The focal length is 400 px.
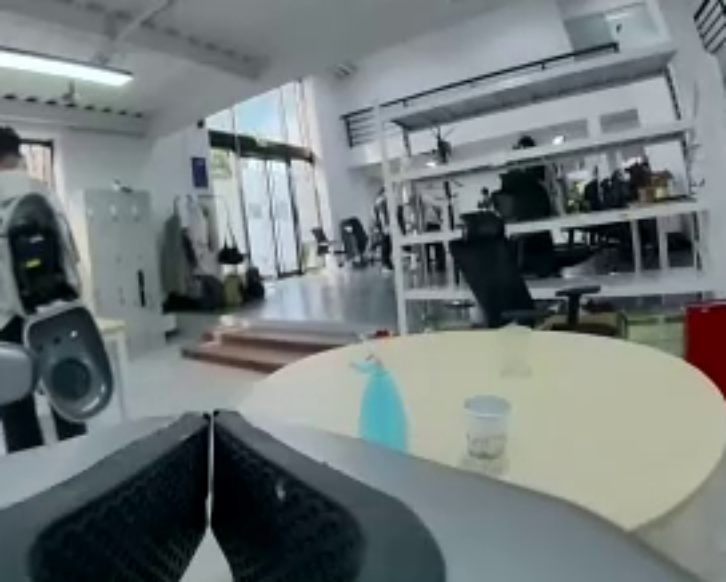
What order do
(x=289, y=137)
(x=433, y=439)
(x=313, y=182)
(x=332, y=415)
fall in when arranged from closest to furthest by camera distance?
(x=433, y=439) < (x=332, y=415) < (x=289, y=137) < (x=313, y=182)

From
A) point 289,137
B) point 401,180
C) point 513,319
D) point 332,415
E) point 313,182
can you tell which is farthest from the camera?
point 313,182

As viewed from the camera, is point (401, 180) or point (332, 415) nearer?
point (332, 415)

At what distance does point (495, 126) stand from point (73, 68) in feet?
20.914

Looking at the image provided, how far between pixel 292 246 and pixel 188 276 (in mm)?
1819

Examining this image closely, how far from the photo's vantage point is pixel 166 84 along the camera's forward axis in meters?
3.380

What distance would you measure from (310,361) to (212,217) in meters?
4.248

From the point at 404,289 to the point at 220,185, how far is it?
10.672 ft

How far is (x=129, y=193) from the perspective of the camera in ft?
11.828

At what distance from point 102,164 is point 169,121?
3.107 feet

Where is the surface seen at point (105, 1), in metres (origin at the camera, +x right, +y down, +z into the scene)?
(-1.522, -1.872, 1.792)

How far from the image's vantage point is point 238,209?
17.093 ft

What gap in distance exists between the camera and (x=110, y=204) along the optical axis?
11.115 feet

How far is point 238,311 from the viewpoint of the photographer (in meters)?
4.707

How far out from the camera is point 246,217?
5.252 metres

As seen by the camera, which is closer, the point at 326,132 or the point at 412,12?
the point at 412,12

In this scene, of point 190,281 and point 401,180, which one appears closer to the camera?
point 401,180

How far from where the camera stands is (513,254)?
2.303 meters

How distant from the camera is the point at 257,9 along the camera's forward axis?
245.9 cm

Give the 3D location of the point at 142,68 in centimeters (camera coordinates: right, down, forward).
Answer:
(-188.0, -203.0, 289.9)

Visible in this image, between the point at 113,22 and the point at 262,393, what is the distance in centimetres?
267.9

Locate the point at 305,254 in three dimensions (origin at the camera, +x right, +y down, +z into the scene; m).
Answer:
(-0.858, -0.545, 6.229)

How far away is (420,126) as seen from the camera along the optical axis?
3.036 m
